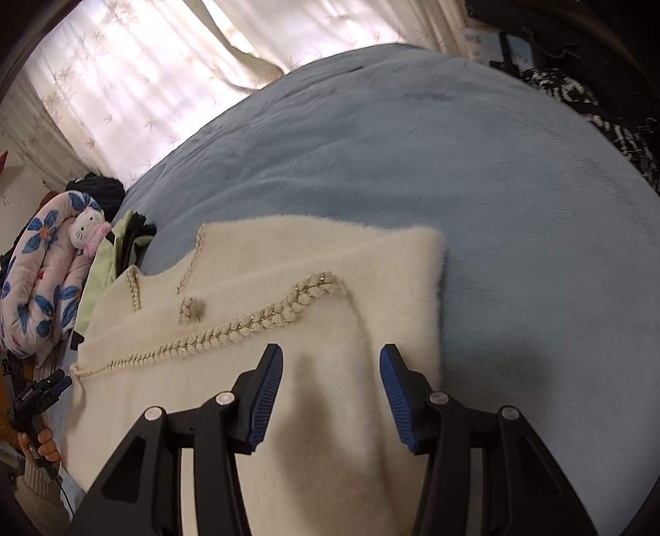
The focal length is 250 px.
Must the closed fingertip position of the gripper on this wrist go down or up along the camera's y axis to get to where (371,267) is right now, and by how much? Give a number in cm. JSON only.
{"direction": "up", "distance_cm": 4.7}

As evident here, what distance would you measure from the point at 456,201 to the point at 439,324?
0.10 metres

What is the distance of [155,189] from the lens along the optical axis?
0.58 meters

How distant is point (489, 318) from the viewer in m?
0.13

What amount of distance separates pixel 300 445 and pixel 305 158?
309mm

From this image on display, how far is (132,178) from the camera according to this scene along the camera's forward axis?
92.1 cm

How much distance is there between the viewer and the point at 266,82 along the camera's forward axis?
759mm

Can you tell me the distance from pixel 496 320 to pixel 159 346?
276 millimetres

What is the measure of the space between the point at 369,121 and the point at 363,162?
0.10 m

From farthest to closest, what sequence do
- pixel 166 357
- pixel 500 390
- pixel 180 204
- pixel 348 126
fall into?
pixel 180 204 → pixel 348 126 → pixel 166 357 → pixel 500 390

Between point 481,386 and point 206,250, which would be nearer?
point 481,386

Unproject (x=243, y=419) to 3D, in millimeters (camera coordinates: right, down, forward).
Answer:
(-28, 44, 69)

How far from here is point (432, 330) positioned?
125 mm

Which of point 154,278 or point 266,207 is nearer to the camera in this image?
point 266,207

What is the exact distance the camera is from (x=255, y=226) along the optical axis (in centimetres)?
24.2

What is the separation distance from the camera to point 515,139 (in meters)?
0.17

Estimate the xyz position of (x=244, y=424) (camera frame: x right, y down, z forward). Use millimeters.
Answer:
(-27, 45, 68)

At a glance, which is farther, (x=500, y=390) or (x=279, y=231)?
(x=279, y=231)

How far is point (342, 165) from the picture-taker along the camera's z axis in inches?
10.10

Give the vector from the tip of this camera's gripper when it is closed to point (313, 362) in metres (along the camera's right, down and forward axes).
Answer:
(-0.011, 0.008, 0.009)

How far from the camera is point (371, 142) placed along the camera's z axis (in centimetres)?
26.0

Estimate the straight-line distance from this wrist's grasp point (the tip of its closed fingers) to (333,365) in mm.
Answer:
8

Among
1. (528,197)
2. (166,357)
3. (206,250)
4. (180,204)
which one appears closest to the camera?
(528,197)

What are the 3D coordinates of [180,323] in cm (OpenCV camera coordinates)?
(-13.8, 3.7, 19.9)

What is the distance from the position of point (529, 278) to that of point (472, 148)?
0.15m

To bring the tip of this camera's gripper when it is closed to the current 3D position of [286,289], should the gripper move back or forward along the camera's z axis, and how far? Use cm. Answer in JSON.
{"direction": "forward", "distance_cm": 4.6}

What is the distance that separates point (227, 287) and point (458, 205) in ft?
0.66
